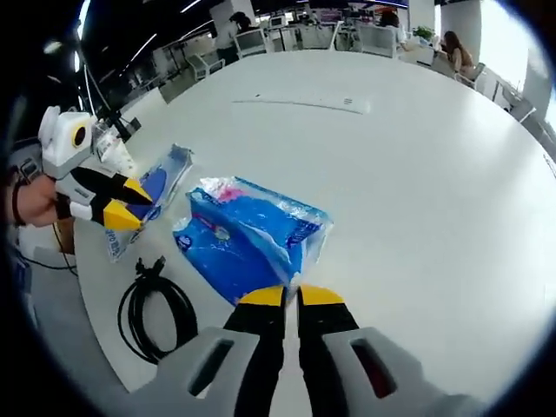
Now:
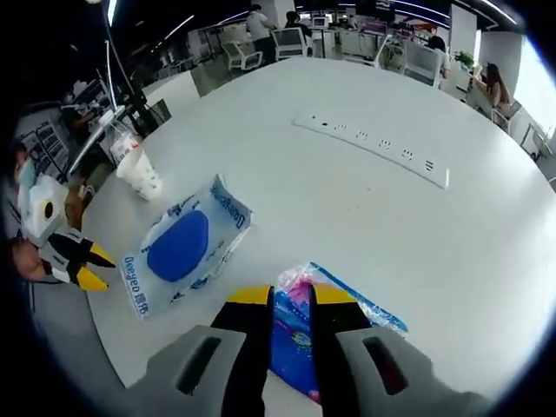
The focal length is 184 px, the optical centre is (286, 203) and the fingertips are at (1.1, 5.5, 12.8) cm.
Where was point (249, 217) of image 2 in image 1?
[189, 156]
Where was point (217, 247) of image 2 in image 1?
[169, 185]
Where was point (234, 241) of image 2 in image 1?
[179, 175]
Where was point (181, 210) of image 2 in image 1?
[148, 174]
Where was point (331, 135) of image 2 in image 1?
[269, 101]
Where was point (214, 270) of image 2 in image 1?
[165, 200]
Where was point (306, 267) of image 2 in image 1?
[229, 179]
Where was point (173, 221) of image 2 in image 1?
[143, 182]
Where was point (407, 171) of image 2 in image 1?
[330, 109]
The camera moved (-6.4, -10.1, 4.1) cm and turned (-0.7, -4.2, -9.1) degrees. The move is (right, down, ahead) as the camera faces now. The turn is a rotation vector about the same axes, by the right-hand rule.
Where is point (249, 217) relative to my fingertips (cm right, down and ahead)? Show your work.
In image 1: (189, 156)
Lens distortion: too large to triangulate
Depth ≈ 18.5 cm
Right of the camera = (x − centre x) × depth ÷ focal length = (249 − 286) × 18.5 ÷ 184 = -3.7 cm
Down from the camera = (y − centre y) × depth ÷ focal length = (217 − 203) × 18.5 ÷ 184 = 1.4 cm
Offset = (right, down, depth) − fingertips = (-3.7, 1.4, 18.5) − (1.1, 5.5, 12.8) = (-4.8, -4.1, 5.7) cm
If I closed now, would that point be between the fingertips? no
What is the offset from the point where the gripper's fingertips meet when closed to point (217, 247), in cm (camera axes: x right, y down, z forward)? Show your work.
In image 1: (169, 185)
Lens distortion: too large to triangulate
Depth ≈ 18.9 cm
Right of the camera ≈ -7.6 cm
Down from the camera ≈ 4.9 cm
Offset = (right, down, depth) − fingertips = (-7.6, 4.9, 18.9) − (1.1, 5.5, 12.8) = (-8.7, -0.6, 6.1) cm
If I closed now, would that point be between the fingertips? no
